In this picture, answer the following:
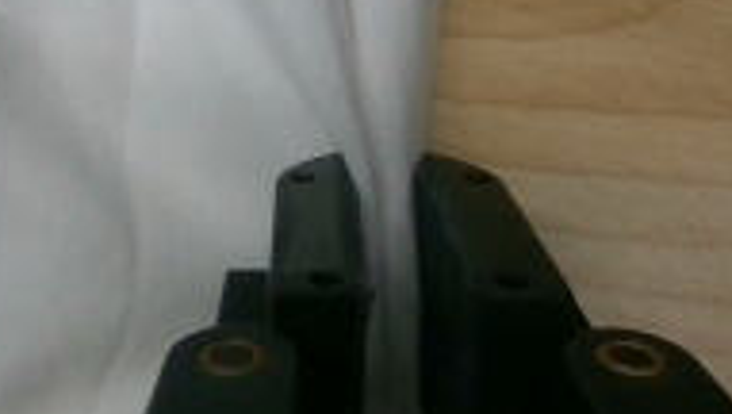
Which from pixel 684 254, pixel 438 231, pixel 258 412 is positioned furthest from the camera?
pixel 684 254

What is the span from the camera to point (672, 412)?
0.065 m

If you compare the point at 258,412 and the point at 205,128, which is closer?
the point at 258,412

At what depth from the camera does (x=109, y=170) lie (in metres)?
0.116

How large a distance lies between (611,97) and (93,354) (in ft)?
0.282

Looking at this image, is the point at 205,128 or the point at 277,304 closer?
the point at 277,304

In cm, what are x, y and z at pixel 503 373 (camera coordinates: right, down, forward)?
(1.2, 1.5, 7.6)

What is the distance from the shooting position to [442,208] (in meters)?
0.090

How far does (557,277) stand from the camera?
78 mm

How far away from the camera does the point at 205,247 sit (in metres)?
0.111

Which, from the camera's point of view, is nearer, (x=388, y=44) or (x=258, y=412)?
(x=258, y=412)

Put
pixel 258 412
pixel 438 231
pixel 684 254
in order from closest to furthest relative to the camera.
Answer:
pixel 258 412, pixel 438 231, pixel 684 254

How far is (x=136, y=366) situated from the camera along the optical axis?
0.344 ft

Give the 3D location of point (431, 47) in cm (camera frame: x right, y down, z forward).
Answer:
(0.9, -2.3, 12.3)

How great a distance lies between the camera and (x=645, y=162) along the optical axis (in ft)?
0.421

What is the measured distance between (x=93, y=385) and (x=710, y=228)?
0.290ft

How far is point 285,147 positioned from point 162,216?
20 millimetres

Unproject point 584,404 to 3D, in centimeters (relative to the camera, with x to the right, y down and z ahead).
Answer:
(1.7, 1.5, 6.7)

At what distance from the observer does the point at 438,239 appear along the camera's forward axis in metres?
0.089

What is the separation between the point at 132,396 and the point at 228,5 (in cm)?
6.1

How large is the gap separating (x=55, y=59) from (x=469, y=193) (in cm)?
7.1

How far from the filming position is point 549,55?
136 mm
